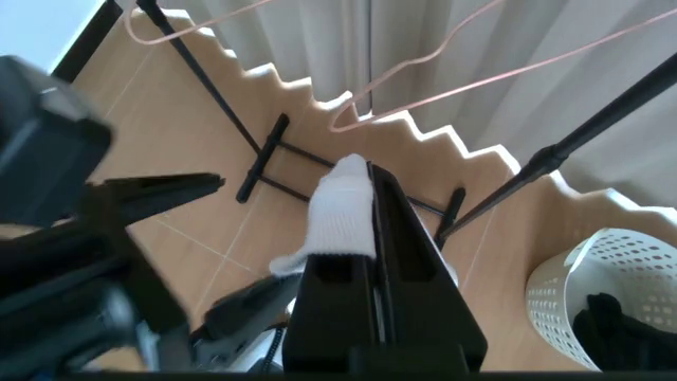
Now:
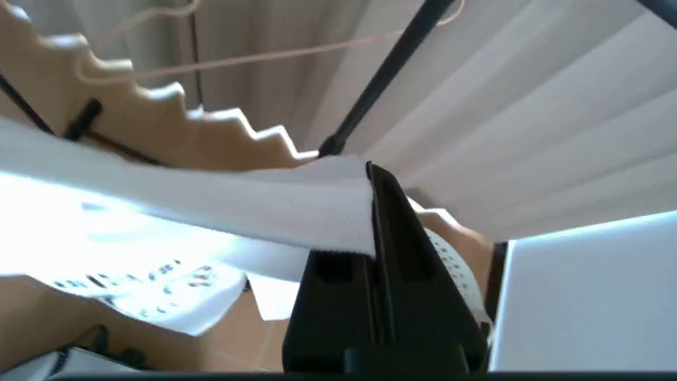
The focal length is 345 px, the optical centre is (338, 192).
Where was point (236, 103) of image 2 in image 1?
[404, 106]
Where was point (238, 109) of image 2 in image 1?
[406, 112]
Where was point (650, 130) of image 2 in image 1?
out of view
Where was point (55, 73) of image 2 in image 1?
[255, 96]
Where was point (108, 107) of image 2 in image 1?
[293, 119]
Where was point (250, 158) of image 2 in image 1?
[415, 158]
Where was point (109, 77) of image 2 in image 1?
[292, 94]
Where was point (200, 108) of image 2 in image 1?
[369, 113]
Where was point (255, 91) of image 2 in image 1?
[425, 91]
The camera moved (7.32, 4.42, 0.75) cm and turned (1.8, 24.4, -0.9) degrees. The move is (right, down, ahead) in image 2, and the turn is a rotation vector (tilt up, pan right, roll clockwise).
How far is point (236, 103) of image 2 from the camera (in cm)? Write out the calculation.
In image 1: (404, 106)
Lens distortion: small
Corrected for the turn = (404, 106) rotated by (-1.8, -24.4, 0.9) degrees = (256, 117)
Shift in x = 256 - 236 = 20 px
Pixels from centre = 256 - 338 = -82 px
Depth = (focal length · move right - pixels from centre · move ahead) / shift = (345 · 7.32 - (-82) · 0.75) / 20 = (2525.4 - (-61.5)) / 20 = 2586.9 / 20 = 129.3 cm
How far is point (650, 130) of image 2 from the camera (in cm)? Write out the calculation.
In image 1: out of view, so can't triangulate
Depth ≈ 74.6 cm
